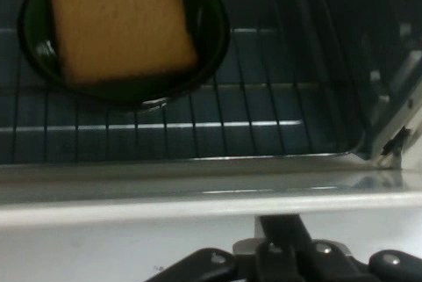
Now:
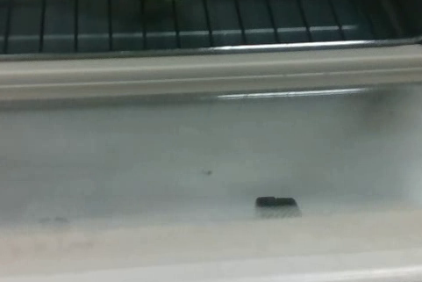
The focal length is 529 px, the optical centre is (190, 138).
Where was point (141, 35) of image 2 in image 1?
[104, 128]
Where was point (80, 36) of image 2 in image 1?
[49, 127]
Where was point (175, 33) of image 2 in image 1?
[134, 126]
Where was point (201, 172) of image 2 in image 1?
[154, 269]
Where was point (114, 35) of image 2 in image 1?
[80, 128]
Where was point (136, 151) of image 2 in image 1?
[97, 247]
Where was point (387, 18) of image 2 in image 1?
[328, 115]
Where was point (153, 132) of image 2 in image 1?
[113, 227]
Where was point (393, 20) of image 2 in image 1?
[333, 119]
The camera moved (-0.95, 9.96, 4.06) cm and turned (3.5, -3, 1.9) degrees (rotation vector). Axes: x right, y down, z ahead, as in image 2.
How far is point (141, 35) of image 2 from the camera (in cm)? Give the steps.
Same point in image 1: (104, 128)
Lens distortion: small
Without the rotation = (104, 128) rotated by (-3.5, 3, -1.9) degrees = (132, 163)
Disparity in y = 163 − 35 = 128 px
Pixels from centre = 163 − 138 = 25 px
Depth = (focal length × move down − pixels from centre × move ahead) ÷ disparity = (529 × 9.96 − 25 × 4.06) ÷ 128 = (5268.84 − 101.5) ÷ 128 = 5167.34 ÷ 128 = 40.4 cm
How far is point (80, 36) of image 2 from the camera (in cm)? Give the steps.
Same point in image 1: (49, 127)
Lens distortion: small
Without the rotation = (49, 127) rotated by (-3.5, 3, -1.9) degrees = (78, 163)
Disparity in y = 163 − 36 = 127 px
Pixels from centre = 163 − 138 = 25 px
Depth = (focal length × move down − pixels from centre × move ahead) ÷ disparity = (529 × 9.96 − 25 × 4.06) ÷ 127 = (5268.84 − 101.5) ÷ 127 = 5167.34 ÷ 127 = 40.7 cm
